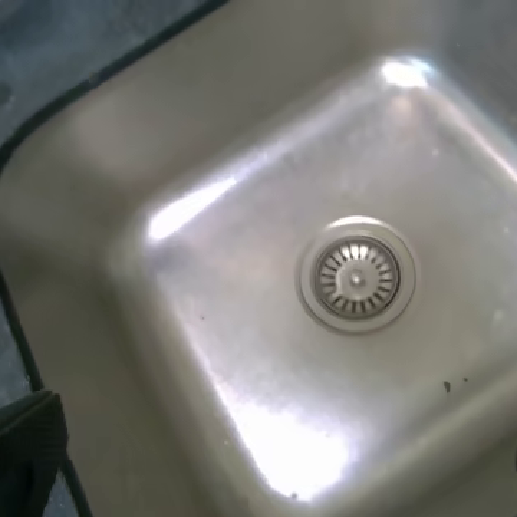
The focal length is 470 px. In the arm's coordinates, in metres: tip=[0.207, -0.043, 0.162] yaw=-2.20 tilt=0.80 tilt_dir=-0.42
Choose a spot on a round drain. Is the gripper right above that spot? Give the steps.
Round drain: at (358, 273)
Where the gripper would land: (368, 410)
Offset right in the image ≈ -0.008 m
Offset up in the image ≈ 0.124 m
Image right, in the arm's axes = (cos(yaw), sin(yaw)) = (cos(-2.20), sin(-2.20)) = (-0.589, -0.808)
Image up, in the arm's axes = (-sin(yaw), cos(yaw)) = (0.808, -0.589)
Move = offset right × image right + offset up × image up = -0.008 × (-0.589, -0.808) + 0.124 × (0.808, -0.589) = (0.105, -0.067) m
New position = tip + move = (0.207, -0.043) + (0.105, -0.067) = (0.312, -0.110) m
Distance to move = √(0.105² + (-0.067)²) = 0.125 m
Lined up (within 0.02 m)? 0.125 ≥ 0.02, so no
